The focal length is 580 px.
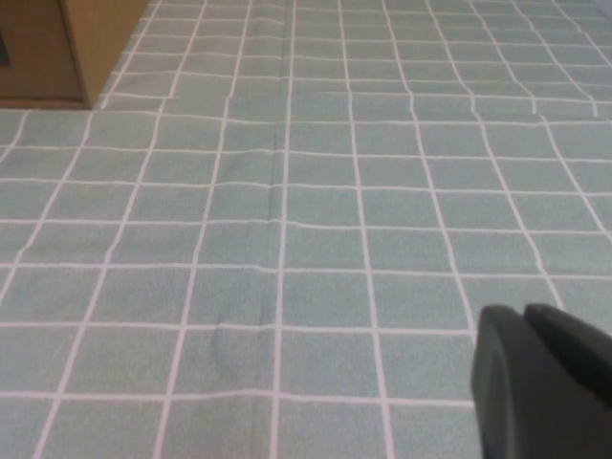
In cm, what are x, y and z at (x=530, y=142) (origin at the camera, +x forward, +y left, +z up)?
(40.3, -16.1, 6.5)

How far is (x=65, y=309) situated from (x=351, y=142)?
0.703 ft

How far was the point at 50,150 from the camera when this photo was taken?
0.378 m

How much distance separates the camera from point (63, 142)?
38.5cm

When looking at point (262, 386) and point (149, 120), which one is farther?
point (149, 120)

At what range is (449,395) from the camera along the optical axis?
0.251m

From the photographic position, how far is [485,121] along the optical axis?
422 mm

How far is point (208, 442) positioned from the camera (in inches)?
9.15

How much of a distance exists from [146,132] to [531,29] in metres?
0.377

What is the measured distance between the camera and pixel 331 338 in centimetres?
27.2

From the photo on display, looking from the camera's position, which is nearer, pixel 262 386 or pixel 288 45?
pixel 262 386

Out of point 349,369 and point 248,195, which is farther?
point 248,195

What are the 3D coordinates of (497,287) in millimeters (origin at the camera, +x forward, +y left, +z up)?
(299, -103, -27)

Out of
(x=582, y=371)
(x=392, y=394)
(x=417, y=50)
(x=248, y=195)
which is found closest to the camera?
(x=582, y=371)

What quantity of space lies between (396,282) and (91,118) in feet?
0.814

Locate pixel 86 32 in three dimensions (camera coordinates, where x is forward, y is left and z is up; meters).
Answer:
(0.415, 0.151, 0.146)

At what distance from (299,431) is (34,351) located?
0.125 meters

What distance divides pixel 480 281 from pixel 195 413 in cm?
15.8

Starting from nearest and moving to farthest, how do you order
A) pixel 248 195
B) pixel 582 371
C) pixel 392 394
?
pixel 582 371, pixel 392 394, pixel 248 195

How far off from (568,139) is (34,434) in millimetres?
371

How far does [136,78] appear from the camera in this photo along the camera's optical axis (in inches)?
17.86

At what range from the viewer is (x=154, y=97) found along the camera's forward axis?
0.434 meters

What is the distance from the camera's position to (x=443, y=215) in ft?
1.120
